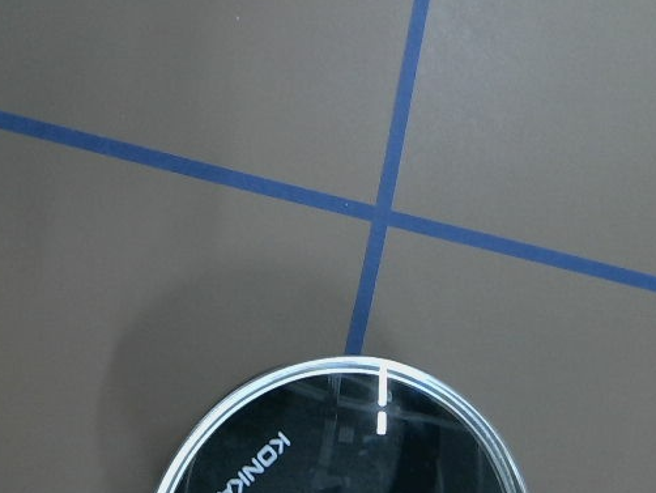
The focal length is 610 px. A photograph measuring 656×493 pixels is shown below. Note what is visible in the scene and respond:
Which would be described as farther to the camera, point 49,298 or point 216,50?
point 216,50

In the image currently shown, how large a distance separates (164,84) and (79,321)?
0.142 meters

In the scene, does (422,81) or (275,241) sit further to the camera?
(422,81)

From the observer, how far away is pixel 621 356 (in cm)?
37.8

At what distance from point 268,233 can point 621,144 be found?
230 mm

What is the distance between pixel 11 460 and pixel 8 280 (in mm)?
97

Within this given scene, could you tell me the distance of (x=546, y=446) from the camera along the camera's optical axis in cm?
36.3

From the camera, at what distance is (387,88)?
371 millimetres

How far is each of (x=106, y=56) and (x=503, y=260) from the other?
26.1 cm

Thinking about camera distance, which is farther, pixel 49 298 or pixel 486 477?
pixel 49 298

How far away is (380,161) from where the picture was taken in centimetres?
36.5

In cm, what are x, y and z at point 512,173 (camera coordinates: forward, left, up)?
(37.9, -11.2, 4.4)

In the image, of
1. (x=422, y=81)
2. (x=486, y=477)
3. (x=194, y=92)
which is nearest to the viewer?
(x=486, y=477)

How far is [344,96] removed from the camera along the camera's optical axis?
14.40 inches

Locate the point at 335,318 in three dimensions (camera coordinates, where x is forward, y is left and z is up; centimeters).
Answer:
(34.9, -0.4, -4.2)

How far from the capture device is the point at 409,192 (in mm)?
366

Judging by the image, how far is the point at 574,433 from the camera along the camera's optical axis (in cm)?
36.7

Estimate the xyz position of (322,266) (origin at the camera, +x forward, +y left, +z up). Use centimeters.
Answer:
(35.1, 0.4, -1.1)

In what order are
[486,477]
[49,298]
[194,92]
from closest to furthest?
1. [486,477]
2. [49,298]
3. [194,92]

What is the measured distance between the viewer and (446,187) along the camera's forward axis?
1.215ft

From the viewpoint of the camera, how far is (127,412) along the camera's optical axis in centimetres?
32.4

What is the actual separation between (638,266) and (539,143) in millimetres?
98

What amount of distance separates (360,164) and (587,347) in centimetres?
17.7
